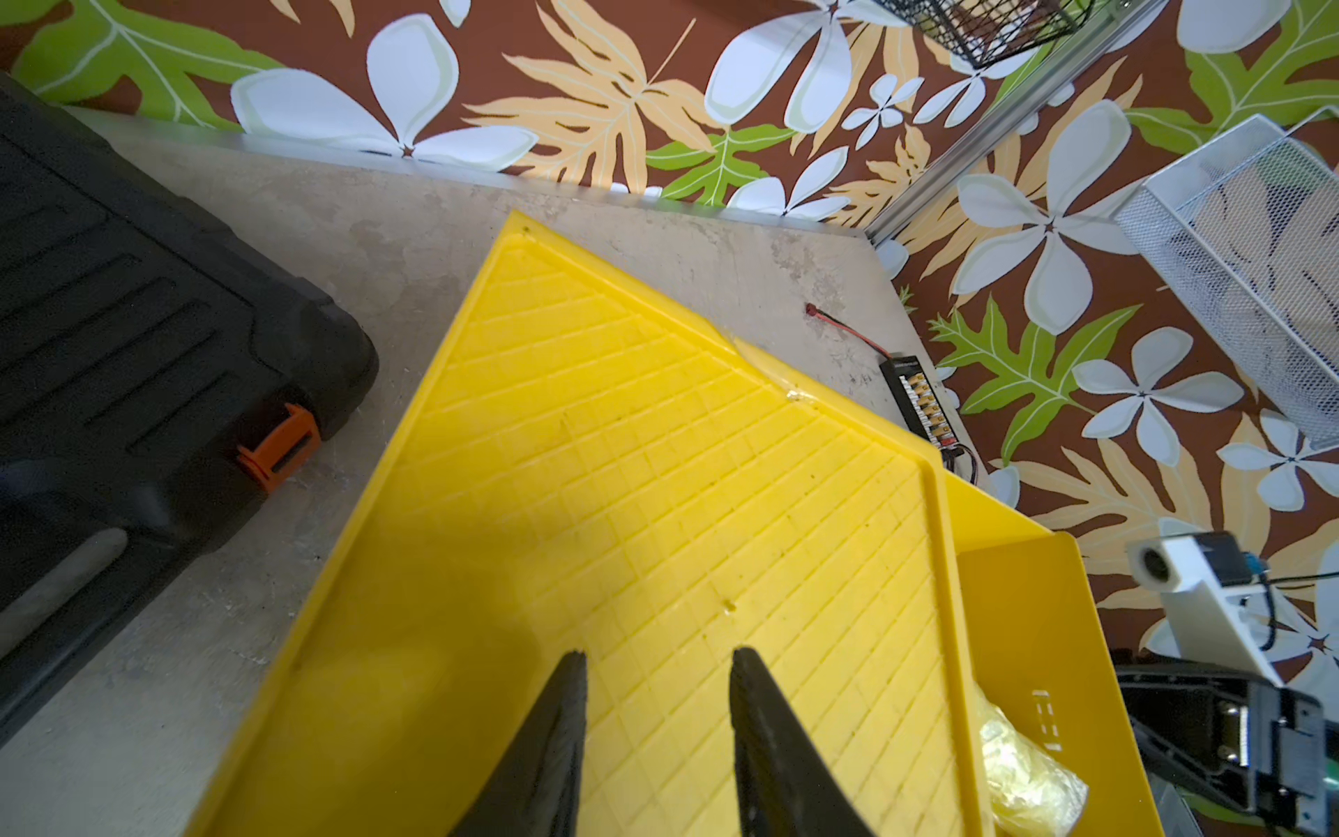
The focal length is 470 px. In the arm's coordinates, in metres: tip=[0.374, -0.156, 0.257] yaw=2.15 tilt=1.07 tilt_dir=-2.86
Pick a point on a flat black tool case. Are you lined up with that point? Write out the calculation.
Flat black tool case: pixel (110, 325)
Going straight down, the gripper lands at: (621, 680)
Error right in the picture: about -0.192 m
Error up in the picture: about 0.132 m
Picture right, in the arm's axes = (cos(yaw), sin(yaw)) = (cos(2.15), sin(2.15)) = (-0.547, 0.837)
Picture up, in the arm's axes = (-sin(yaw), cos(yaw)) = (-0.837, -0.547)
Move = error right * picture right + error up * picture up = -0.192 * (-0.547, 0.837) + 0.132 * (-0.837, -0.547) = (-0.005, -0.233) m
New position = tip + move = (0.374, -0.156) + (-0.005, -0.233) = (0.369, -0.389) m
Length of the move = sqrt((-0.005)^2 + (-0.233)^2) = 0.233 m
Lined up (within 0.02 m)? 0.233 >= 0.02, so no
